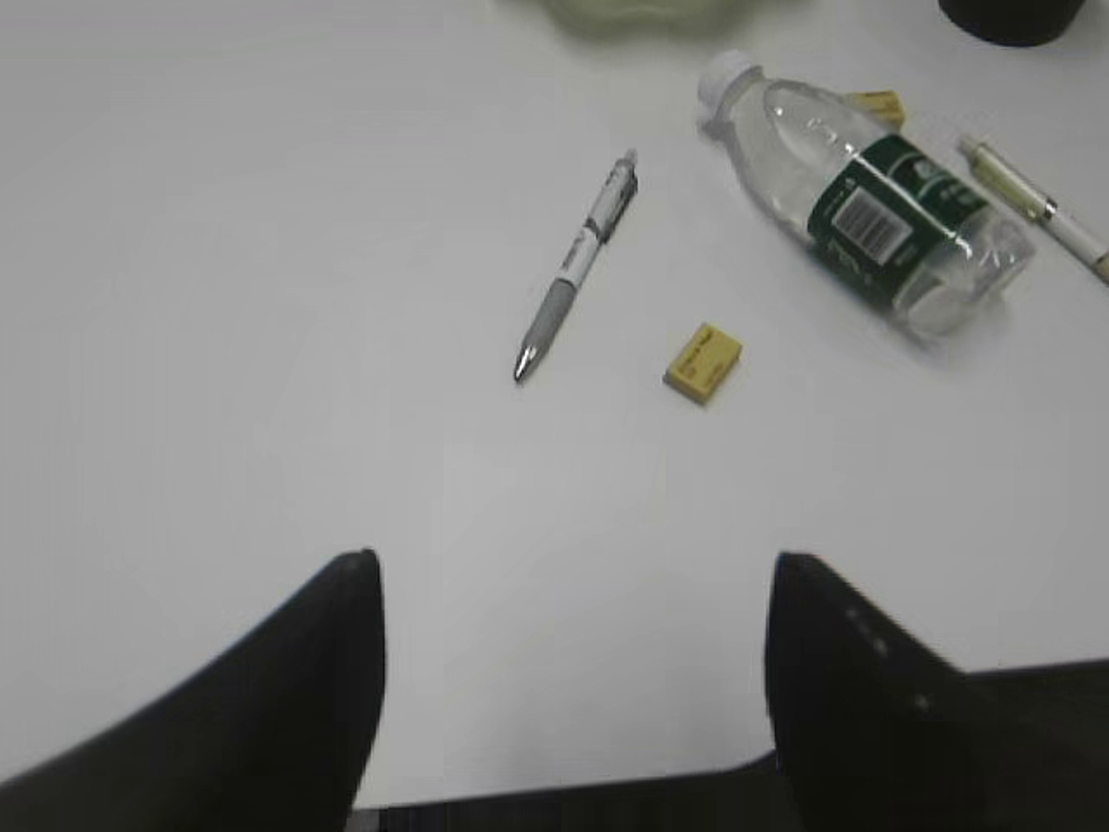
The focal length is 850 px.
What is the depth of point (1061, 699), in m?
0.319
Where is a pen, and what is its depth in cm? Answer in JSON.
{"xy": [621, 182], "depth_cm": 42.4}
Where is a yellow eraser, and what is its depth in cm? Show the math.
Location: (711, 354)
Opposite edges: (684, 349), (723, 378)
Size in pixels = √((723 − 684)² + (378 − 349)²) = 49 px
Real size ≈ 2.1 cm
Distance from the camera = focal length × real size ÷ size in pixels = 850 × 2.1 ÷ 49 = 36.4 cm
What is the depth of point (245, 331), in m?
0.391
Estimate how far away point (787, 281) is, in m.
0.408
